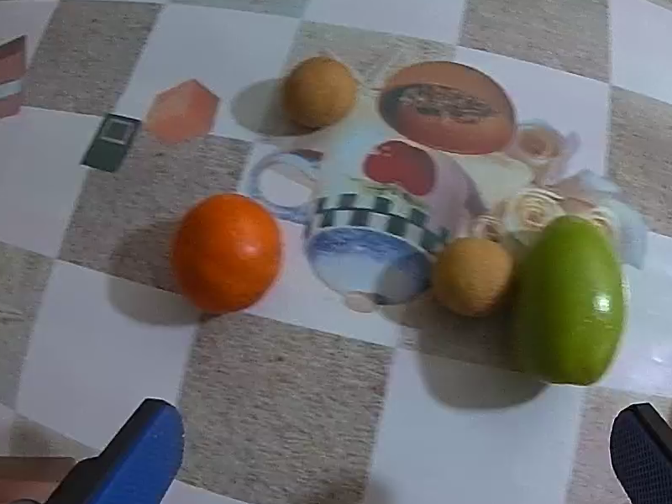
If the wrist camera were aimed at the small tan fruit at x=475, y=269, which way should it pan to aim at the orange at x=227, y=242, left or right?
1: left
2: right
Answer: 1: left
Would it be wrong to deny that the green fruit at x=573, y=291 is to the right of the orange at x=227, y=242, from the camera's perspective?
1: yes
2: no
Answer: 1: yes
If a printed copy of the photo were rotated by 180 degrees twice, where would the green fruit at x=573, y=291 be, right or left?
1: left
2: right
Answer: 2: right
